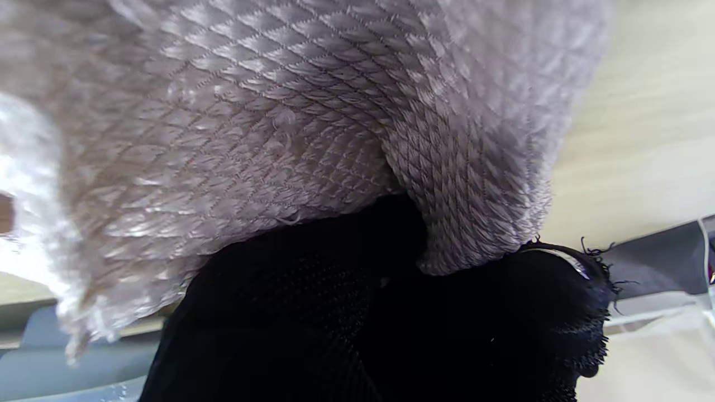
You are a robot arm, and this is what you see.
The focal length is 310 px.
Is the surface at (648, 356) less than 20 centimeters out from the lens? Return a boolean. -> false
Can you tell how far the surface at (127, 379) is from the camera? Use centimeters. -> I'd estimate 19.2 centimeters.
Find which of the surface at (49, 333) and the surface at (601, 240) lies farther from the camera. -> The surface at (601, 240) is further.
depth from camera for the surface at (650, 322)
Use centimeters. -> About 48.0 centimeters.
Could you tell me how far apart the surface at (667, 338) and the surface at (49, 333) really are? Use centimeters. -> Best guess: 74.8 centimeters.
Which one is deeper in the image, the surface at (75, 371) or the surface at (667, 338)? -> Farther: the surface at (667, 338)
